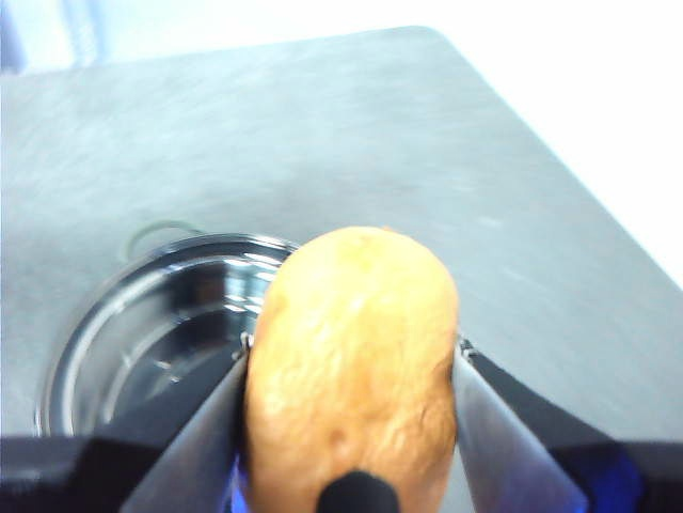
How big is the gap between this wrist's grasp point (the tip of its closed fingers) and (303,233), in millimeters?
447

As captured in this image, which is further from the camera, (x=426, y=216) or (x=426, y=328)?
(x=426, y=216)

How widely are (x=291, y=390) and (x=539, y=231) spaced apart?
0.606 metres

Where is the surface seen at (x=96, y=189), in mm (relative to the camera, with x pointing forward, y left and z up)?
(549, 288, 74)

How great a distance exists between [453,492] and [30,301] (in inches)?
17.34

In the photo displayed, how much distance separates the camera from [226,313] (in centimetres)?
42.3

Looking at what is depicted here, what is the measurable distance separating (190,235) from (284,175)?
0.145 metres

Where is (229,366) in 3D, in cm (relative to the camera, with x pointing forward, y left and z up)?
(12.0, 3.0, -2.8)

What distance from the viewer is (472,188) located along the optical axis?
669 mm

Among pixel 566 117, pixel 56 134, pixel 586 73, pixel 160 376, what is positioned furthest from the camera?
pixel 566 117

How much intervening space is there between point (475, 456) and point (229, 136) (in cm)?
58.8

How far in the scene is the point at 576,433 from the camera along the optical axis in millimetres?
89

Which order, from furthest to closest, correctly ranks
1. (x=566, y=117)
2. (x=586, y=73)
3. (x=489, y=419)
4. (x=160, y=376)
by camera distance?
(x=566, y=117) → (x=586, y=73) → (x=160, y=376) → (x=489, y=419)

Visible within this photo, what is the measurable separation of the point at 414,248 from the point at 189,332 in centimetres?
33.9

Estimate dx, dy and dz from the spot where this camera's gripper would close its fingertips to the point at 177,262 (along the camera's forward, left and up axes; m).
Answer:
(0.234, 0.131, 0.020)

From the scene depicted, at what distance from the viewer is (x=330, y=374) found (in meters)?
0.106

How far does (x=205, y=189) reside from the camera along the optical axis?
0.579 m

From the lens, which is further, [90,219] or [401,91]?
[401,91]

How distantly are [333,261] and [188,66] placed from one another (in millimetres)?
671

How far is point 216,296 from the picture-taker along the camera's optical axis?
407 mm

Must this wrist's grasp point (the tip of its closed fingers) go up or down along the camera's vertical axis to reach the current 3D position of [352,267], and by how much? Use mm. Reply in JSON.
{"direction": "up", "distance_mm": 23}

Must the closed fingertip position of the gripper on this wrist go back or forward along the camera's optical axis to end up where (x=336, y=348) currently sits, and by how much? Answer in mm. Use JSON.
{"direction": "back", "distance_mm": 27}

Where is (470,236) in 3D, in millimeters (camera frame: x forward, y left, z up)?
(620, -155, 24)

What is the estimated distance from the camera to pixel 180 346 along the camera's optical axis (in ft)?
1.383

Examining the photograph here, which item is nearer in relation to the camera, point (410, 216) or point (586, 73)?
point (410, 216)

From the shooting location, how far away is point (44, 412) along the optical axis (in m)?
0.292

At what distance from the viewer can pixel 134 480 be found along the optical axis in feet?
0.259
